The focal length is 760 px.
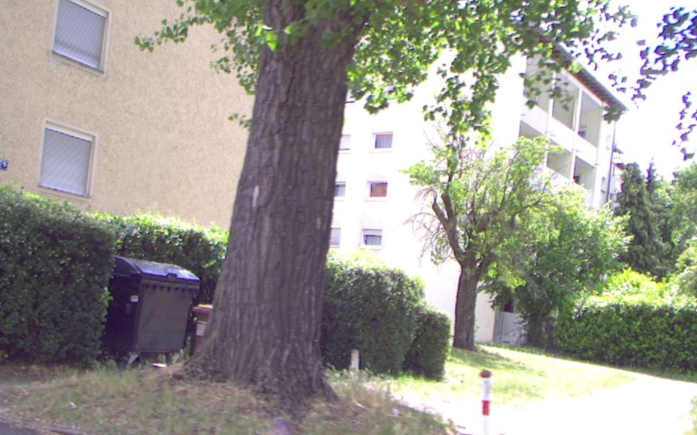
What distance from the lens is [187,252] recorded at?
39.7ft

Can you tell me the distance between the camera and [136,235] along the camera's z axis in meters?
11.4

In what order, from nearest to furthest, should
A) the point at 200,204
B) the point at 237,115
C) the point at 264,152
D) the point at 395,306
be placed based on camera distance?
1. the point at 264,152
2. the point at 237,115
3. the point at 395,306
4. the point at 200,204

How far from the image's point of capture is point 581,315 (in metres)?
32.0

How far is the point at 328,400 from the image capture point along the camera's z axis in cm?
724

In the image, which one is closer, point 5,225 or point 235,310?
point 235,310

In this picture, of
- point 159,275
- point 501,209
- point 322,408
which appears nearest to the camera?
point 322,408

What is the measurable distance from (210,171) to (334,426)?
14816mm

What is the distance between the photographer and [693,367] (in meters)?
28.1

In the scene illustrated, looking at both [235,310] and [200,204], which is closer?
[235,310]

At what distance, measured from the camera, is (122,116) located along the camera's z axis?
708 inches

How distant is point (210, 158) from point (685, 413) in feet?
42.4

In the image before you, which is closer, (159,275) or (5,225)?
(5,225)

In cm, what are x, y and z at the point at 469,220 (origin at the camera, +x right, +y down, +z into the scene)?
(347, 12, 2232)

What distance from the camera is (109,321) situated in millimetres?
10113

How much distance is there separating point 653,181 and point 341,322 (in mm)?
43327

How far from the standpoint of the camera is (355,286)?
12.8 meters

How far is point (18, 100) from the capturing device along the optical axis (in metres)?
15.6

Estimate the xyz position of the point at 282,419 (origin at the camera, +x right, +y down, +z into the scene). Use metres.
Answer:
(-0.56, 1.64, 6.25)

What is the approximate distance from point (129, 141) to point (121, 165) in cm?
62

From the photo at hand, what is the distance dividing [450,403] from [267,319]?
4.70 metres

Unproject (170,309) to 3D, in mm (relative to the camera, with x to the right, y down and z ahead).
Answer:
(-2507, 1247, 10499)

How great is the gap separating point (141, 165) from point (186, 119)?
2.00 meters
